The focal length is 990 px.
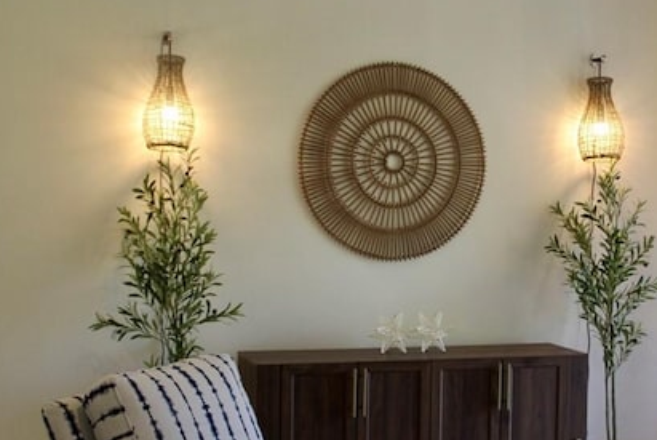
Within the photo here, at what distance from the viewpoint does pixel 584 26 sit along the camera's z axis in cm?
475

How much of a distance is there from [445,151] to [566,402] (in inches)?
50.1

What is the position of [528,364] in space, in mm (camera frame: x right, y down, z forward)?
(861, 620, 4196)

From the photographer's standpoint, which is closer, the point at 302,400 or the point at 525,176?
the point at 302,400

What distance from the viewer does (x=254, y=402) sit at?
3953mm

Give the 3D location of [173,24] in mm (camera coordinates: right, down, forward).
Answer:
(-659, -832, 4300)

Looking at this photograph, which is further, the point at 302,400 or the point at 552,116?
the point at 552,116

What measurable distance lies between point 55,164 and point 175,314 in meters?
0.81

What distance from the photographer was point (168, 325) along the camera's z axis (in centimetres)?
422

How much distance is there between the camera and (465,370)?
4.14m

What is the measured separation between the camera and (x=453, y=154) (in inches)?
181

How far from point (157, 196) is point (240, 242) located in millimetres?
409

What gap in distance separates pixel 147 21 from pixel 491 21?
158 centimetres

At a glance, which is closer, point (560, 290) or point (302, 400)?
point (302, 400)

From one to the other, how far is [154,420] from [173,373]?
0.23 m

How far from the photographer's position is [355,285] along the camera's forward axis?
4496 mm

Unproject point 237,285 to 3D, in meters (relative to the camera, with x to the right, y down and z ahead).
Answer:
(-0.40, 0.29, 4.35)

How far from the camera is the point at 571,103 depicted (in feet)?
15.5

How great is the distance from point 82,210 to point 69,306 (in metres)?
0.40

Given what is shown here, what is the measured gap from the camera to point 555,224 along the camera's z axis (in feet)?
15.4

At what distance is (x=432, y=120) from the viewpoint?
4.58 metres
